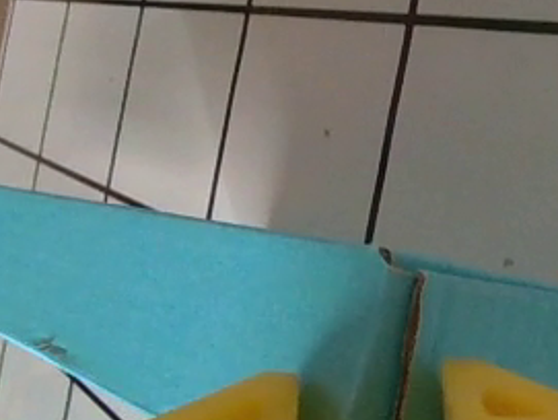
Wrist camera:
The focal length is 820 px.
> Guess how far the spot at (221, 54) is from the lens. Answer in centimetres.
36.1 cm
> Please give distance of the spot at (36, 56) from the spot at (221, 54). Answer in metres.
0.223 m
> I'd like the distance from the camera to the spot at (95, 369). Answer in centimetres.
13.7 cm
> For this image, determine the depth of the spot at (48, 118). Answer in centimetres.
51.3 cm
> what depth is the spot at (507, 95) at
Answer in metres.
0.235 m
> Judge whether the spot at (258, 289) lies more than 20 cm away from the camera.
no
